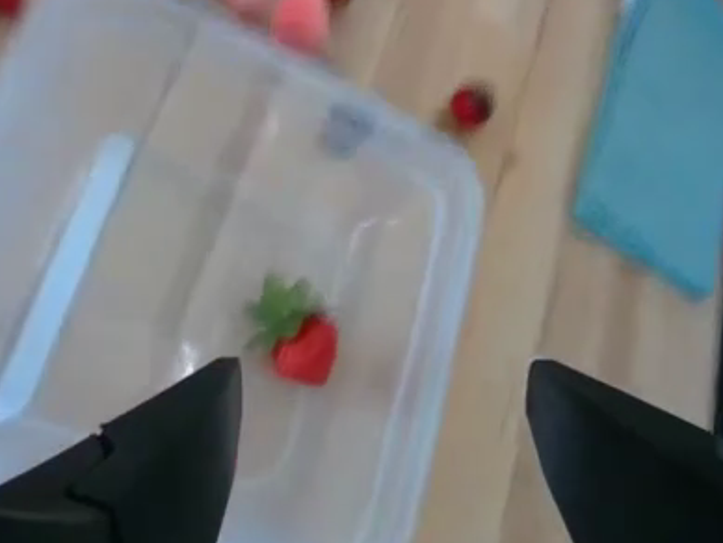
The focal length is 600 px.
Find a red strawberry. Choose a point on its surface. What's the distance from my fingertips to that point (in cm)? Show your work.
Where the fingertips would meet: at (388, 384), depth ≈ 11.0 cm
Red strawberry: at (300, 343), depth ≈ 23.8 cm
Ahead = object depth − fingertip depth = 23.8 − 11.0 = 12.8 cm
Right of the fingertips ≈ -2.3 cm
Down from the fingertips ≈ 0.6 cm
Distance = √(ahead² + right² + down²) = √(12.8² + (-2.3)² + 0.6²) = 13.0 cm
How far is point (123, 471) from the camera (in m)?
0.065
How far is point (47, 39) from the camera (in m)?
0.180
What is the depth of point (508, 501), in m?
0.298
